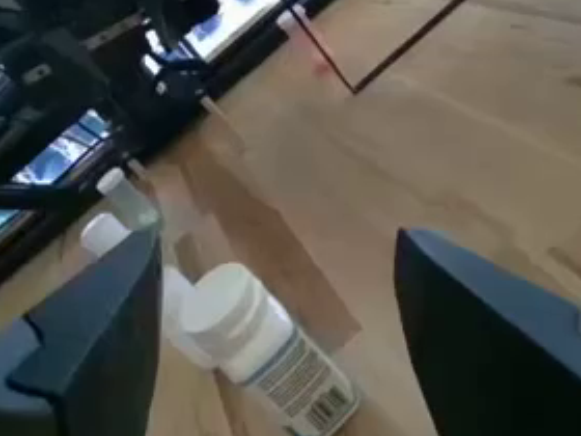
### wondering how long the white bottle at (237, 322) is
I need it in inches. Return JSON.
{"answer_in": 3.7}

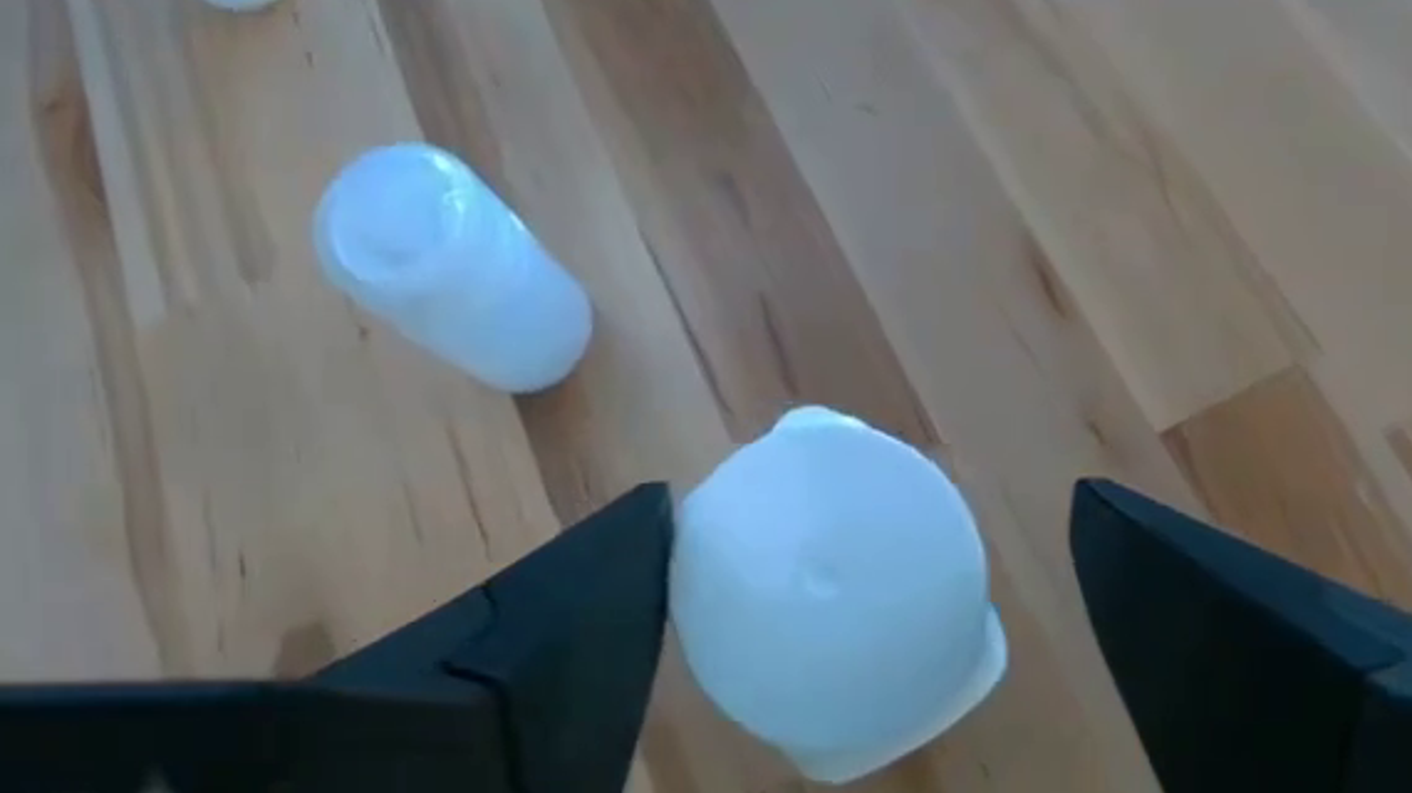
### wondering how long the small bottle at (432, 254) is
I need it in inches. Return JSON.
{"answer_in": 2.5}

